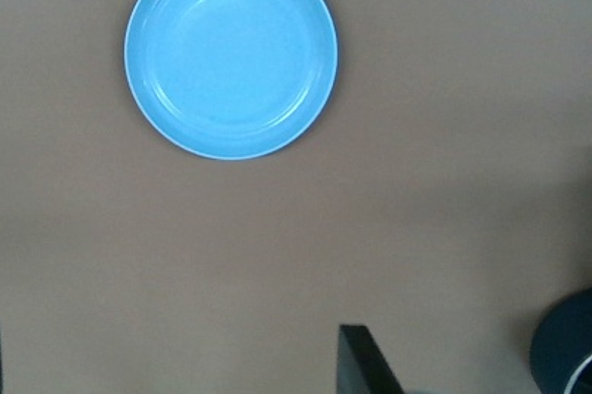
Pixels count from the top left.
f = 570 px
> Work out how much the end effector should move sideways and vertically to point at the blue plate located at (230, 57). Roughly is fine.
32 mm to the right and 84 mm up, roughly.
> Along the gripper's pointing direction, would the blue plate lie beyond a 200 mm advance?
yes
